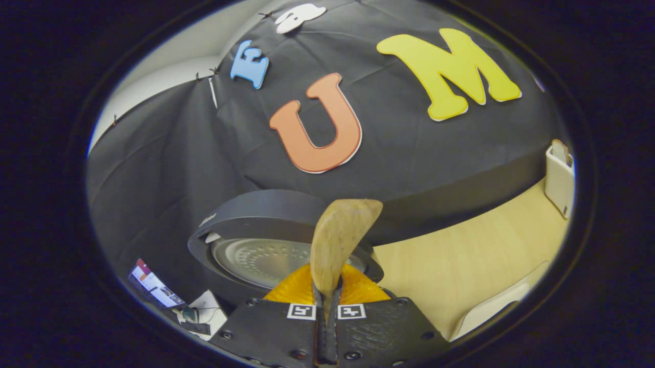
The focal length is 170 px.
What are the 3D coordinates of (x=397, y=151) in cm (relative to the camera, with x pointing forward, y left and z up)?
(42.3, -20.4, 15.3)

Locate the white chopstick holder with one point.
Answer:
(559, 178)

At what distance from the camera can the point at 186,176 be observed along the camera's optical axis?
1.906ft

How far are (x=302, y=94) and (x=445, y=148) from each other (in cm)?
49.2

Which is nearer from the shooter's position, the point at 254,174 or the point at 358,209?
the point at 358,209

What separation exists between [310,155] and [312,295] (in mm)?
545

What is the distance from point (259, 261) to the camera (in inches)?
8.43

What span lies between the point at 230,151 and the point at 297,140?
17.01 inches

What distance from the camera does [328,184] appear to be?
59.5 cm

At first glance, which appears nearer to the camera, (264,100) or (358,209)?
(358,209)

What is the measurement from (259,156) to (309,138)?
28.5 centimetres

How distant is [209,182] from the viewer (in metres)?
0.664

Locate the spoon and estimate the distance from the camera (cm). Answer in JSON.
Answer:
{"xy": [337, 240], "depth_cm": 9.3}

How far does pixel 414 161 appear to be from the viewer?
413 millimetres

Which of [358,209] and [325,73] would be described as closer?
[358,209]

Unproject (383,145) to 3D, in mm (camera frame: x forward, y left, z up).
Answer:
(437, -167, 174)

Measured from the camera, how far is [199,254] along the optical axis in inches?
6.37

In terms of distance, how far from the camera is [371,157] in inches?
18.66

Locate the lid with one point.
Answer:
(266, 244)

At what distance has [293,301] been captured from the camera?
7.9cm
